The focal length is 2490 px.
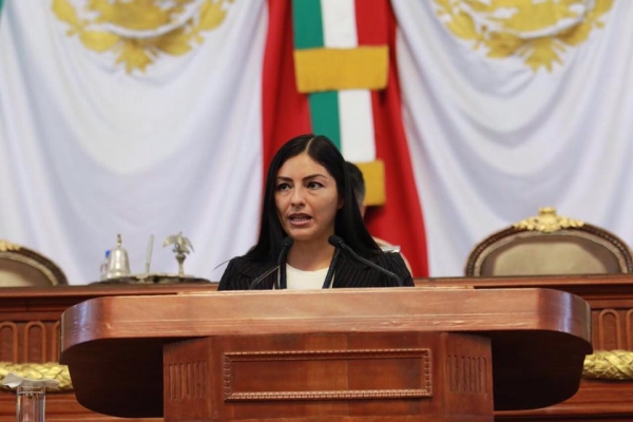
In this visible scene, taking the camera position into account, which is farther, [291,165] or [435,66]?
[435,66]

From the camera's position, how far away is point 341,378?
4269 mm

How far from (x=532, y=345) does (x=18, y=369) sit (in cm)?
342

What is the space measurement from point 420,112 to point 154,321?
23.9 ft

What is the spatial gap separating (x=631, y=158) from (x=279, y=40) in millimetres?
1755

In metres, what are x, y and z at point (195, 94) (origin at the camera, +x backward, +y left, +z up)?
(-11.65, 0.57, 0.55)

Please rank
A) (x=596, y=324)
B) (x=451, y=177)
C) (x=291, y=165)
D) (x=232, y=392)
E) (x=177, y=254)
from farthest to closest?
(x=451, y=177)
(x=177, y=254)
(x=596, y=324)
(x=291, y=165)
(x=232, y=392)

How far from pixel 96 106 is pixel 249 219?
912mm

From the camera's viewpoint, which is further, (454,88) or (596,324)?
(454,88)

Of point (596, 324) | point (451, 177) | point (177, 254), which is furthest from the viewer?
point (451, 177)

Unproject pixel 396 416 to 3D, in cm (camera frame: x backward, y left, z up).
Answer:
(-423, -14, -35)

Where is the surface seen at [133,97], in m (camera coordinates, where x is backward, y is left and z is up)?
(-11.66, 0.86, 0.53)

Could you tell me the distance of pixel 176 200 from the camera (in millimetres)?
11502

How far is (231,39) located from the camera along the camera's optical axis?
11.7 metres

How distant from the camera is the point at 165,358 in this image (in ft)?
14.4

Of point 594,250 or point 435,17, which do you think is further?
point 435,17

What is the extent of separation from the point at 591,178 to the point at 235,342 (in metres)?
7.08

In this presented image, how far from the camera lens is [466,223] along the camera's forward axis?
444 inches

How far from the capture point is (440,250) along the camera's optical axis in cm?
1135

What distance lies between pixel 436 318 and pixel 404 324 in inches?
2.2

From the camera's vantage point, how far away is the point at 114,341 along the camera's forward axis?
4.36 meters

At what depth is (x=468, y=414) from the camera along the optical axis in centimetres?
424

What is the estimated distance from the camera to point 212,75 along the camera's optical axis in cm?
1167
